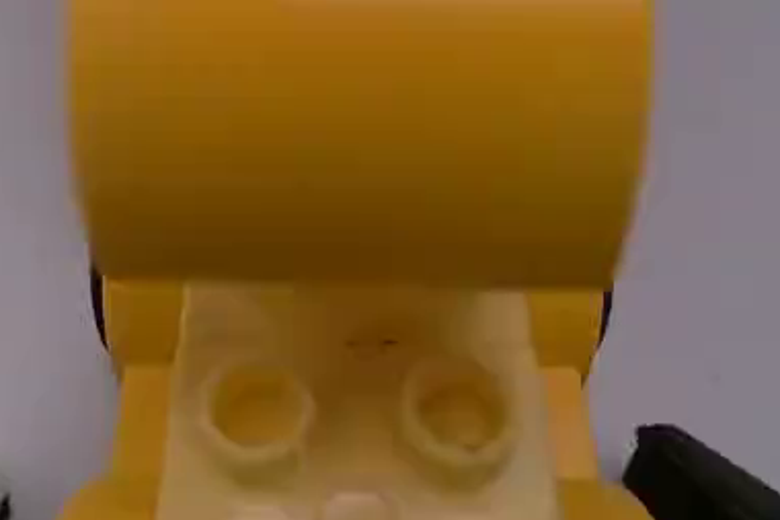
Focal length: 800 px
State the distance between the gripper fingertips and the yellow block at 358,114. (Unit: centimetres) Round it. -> 6
